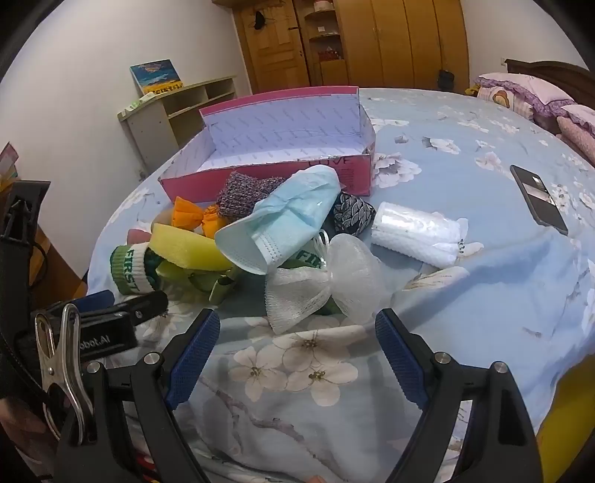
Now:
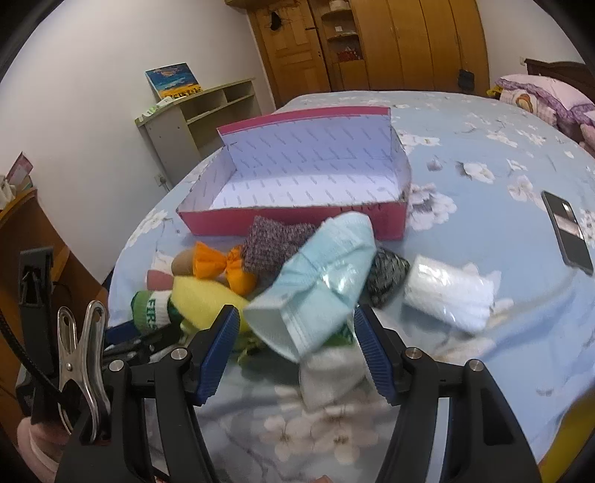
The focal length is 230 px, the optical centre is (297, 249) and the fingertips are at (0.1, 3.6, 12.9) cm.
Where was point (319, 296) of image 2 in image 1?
[287, 220]
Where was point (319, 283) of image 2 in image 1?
[287, 211]
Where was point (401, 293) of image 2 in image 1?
[369, 233]
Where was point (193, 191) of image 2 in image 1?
[175, 163]
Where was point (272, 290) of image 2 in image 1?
[243, 218]
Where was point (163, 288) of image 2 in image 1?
[142, 241]
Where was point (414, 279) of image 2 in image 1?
[379, 218]
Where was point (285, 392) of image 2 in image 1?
[255, 322]
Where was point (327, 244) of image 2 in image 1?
[295, 185]
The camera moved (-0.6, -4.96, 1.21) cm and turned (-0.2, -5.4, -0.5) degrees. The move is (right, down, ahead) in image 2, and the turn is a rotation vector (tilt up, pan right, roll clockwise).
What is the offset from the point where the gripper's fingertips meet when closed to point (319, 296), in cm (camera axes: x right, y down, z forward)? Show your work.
Match in image 1: (287, 220)
Lens distortion: small
With the camera's turn undone = (287, 220) rotated by (0.2, 5.4, 0.5) degrees = (309, 219)
Shift in y = 219 − 296 = -77 px
Pixels from centre = 219 − 249 = -30 px
Depth = (focal length × move down − pixels from centre × move ahead) ÷ shift = (230 × (-4.96) − (-30) × 1.21) ÷ (-77) = (-1140.8 − (-36.3)) ÷ (-77) = -1104.5 ÷ (-77) = 14.3 cm
Right of the camera = (x − centre x) × depth ÷ focal length = (319 − 297) × 14.3 ÷ 230 = 1.4 cm
Down from the camera = (y − centre y) × depth ÷ focal length = (296 − 249) × 14.3 ÷ 230 = 2.9 cm
From the fingertips = (right, down, depth) − fingertips = (1.4, 2.9, 14.3) − (0.1, 3.6, 12.9) = (1.3, -0.7, 1.4) cm
Between the fingers? no
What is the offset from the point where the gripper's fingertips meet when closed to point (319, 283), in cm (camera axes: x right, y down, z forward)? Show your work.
Match in image 1: (287, 211)
Lens distortion: small
With the camera's turn undone = (287, 211) rotated by (0.2, 5.4, 0.5) degrees = (309, 210)
Shift in y = 210 − 283 = -73 px
Pixels from centre = 210 − 249 = -39 px
Depth = (focal length × move down − pixels from centre × move ahead) ÷ shift = (230 × (-4.96) − (-39) × 1.21) ÷ (-73) = (-1140.8 − (-47.19)) ÷ (-73) = -1093.61 ÷ (-73) = 15.0 cm
Right of the camera = (x − centre x) × depth ÷ focal length = (319 − 297) × 15.0 ÷ 230 = 1.4 cm
Down from the camera = (y − centre y) × depth ÷ focal length = (283 − 249) × 15.0 ÷ 230 = 2.2 cm
From the fingertips = (right, down, depth) − fingertips = (1.4, 2.2, 15.0) − (0.1, 3.6, 12.9) = (1.3, -1.4, 2.1) cm
Between the fingers? no
